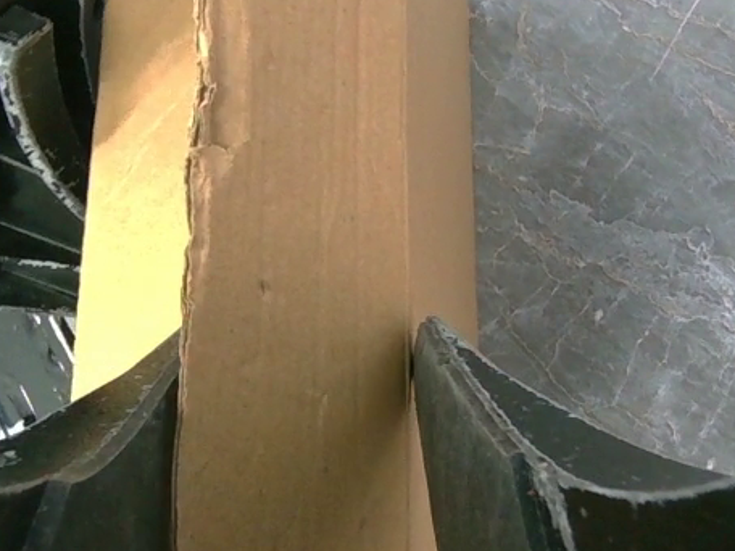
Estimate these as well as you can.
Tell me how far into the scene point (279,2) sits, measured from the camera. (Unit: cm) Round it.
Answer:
13 cm
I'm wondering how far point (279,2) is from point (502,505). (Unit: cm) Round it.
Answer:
9 cm
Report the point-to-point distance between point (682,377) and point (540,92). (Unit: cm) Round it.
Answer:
14 cm
